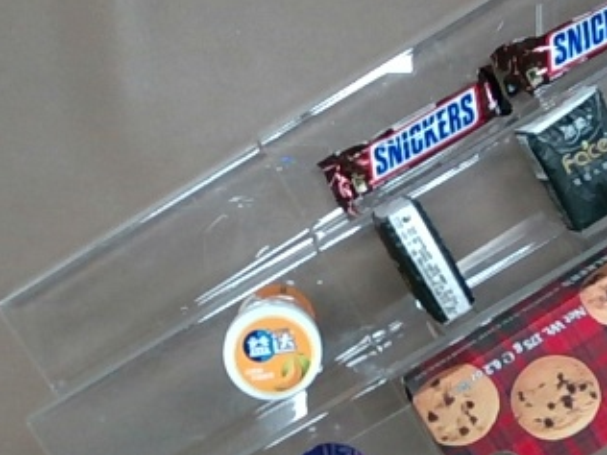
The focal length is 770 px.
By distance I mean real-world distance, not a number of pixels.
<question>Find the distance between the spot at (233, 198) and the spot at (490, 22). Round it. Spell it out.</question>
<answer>twenty-three centimetres</answer>
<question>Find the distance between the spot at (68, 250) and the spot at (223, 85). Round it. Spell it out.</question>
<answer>seventeen centimetres</answer>
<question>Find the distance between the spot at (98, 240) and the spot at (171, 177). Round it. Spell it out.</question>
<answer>seven centimetres</answer>
